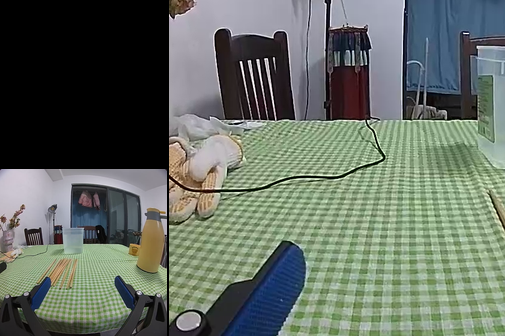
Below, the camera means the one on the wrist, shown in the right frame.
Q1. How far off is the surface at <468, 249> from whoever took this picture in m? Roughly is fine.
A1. 0.3 m

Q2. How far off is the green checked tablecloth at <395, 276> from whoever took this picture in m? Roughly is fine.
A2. 0.3 m

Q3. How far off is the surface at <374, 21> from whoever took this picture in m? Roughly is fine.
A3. 1.9 m

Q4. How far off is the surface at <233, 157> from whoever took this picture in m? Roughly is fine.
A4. 0.5 m

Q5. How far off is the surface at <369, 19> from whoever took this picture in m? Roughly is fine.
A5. 1.9 m

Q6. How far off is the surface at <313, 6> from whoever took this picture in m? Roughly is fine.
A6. 1.8 m

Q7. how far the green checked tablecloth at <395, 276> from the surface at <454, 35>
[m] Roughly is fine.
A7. 3.2 m

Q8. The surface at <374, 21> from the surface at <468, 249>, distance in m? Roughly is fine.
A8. 1.9 m

